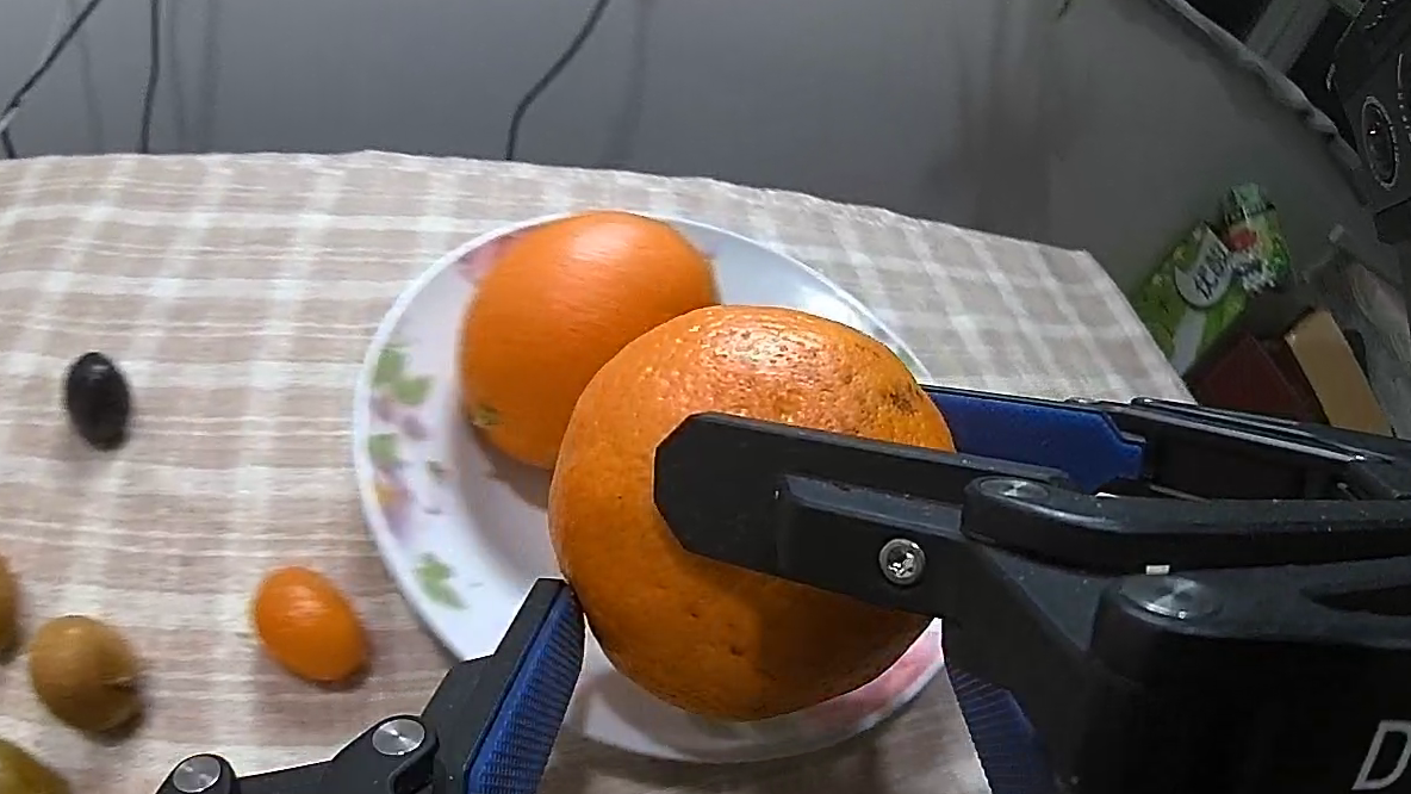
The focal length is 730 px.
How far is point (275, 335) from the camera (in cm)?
19.5
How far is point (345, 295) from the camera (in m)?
0.217
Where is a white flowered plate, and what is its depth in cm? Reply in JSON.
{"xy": [457, 520], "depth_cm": 16.3}
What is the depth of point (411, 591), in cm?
13.4
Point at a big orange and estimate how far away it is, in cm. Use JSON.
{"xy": [576, 289], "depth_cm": 16.7}
